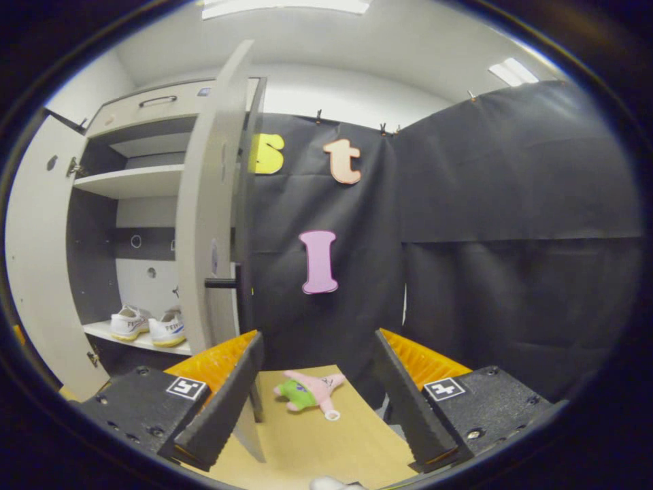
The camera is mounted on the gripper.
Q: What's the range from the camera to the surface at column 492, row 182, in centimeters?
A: 57.9 cm
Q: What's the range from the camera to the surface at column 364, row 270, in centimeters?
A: 102.2 cm
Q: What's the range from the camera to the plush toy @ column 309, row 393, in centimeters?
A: 54.0 cm
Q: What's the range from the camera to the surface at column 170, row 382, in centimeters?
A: 5.6 cm
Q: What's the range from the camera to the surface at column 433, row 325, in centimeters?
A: 85.6 cm
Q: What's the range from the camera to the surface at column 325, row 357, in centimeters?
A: 96.3 cm
